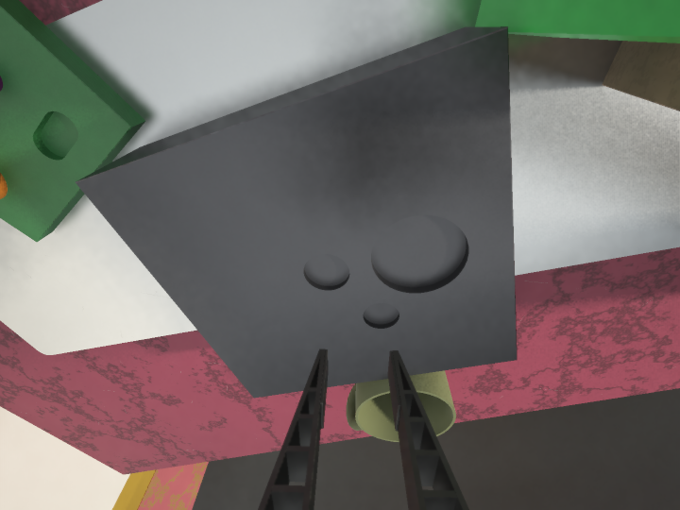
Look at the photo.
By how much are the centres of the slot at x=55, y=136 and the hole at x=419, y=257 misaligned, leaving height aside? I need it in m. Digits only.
0.232
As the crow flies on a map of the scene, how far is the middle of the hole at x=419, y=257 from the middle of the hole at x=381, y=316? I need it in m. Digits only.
0.052
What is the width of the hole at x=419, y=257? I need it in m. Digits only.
0.055
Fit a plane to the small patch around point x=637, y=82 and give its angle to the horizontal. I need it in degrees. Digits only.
77
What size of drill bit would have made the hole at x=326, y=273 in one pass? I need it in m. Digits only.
0.028
